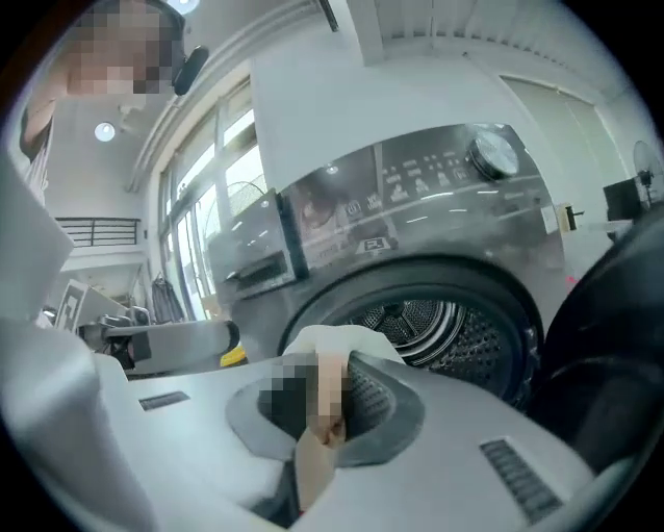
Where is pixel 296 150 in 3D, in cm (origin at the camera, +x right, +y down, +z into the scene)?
(-28.6, -92.5, 109.5)

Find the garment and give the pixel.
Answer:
(327, 342)

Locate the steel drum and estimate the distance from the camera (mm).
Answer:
[441,319], 576 mm

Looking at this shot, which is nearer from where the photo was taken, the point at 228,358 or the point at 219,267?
the point at 219,267

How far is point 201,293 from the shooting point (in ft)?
6.62

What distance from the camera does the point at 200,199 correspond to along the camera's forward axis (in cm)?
199.8

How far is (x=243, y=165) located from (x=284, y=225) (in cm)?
226.3

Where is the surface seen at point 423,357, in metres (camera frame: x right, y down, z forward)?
(0.408, 0.406, 0.584)

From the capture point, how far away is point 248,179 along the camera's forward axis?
5.574 ft

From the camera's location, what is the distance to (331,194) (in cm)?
19.3

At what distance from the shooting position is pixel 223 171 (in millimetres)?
1810

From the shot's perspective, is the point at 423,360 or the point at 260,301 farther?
the point at 423,360

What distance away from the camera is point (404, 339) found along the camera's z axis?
0.64 meters

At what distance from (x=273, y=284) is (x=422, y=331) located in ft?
2.22

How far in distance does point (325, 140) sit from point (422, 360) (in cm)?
151.6

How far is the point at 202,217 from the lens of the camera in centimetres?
200.0

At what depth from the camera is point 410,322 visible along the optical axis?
0.62 metres

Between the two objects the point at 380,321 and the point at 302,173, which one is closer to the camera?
the point at 380,321

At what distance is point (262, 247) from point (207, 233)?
248.8 centimetres
